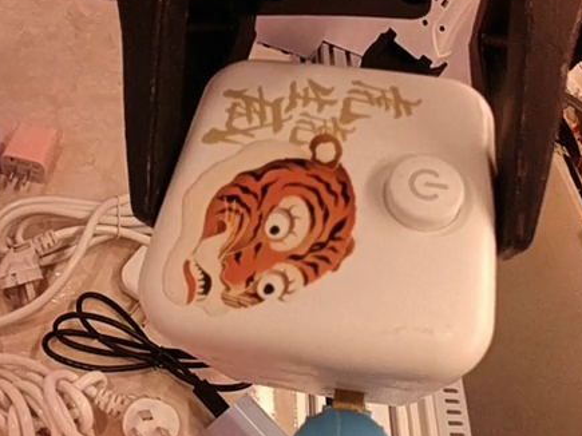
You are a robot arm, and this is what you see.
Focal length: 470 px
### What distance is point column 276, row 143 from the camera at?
I'd say 7.7 cm.

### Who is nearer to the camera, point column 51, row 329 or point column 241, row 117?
That's point column 241, row 117.

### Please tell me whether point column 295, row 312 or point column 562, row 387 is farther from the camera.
Point column 562, row 387 is the more distant one.

